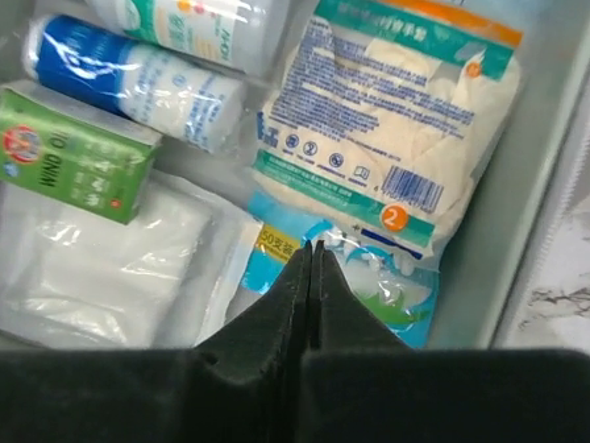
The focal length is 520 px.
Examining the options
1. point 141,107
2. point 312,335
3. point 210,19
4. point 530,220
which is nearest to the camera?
point 312,335

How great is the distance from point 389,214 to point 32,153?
139mm

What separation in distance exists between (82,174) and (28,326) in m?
0.083

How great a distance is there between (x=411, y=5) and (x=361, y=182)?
72mm

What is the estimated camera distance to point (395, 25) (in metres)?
0.198

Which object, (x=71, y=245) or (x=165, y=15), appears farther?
(x=71, y=245)

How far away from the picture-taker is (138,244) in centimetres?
22.3

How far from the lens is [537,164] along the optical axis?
0.157 metres

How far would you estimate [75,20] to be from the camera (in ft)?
0.666

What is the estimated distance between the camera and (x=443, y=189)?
0.634ft

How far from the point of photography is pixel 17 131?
0.202m

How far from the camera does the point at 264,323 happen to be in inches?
3.64

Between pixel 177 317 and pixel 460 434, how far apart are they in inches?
8.26

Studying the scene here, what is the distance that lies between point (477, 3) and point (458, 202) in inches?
3.03

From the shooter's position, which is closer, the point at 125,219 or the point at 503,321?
the point at 503,321

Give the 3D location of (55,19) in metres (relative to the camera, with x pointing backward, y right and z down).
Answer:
(-0.201, -0.092, -0.078)

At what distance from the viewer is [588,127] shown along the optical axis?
0.146 m

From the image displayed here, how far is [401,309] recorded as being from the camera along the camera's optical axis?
0.700 ft

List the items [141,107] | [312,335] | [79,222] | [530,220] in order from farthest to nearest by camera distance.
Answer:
[79,222], [141,107], [530,220], [312,335]

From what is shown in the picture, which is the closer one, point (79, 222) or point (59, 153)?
point (59, 153)

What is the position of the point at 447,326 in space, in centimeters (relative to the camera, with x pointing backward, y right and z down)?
(-19.8, 5.9, 4.0)

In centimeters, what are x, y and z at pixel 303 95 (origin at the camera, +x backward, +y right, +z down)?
(-20.9, 0.4, -5.1)

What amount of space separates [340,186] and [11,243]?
14.7 centimetres
